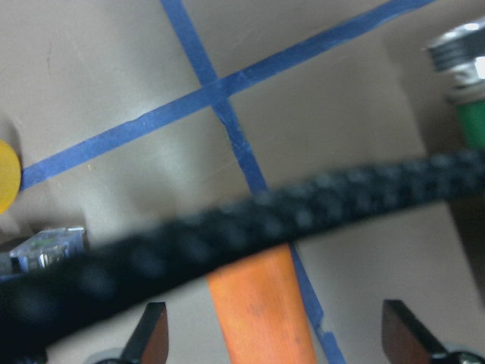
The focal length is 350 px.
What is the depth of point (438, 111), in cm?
20.1
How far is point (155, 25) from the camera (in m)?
0.183
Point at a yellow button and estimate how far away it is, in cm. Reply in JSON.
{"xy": [9, 159], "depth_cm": 18.0}
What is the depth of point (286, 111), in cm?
19.6
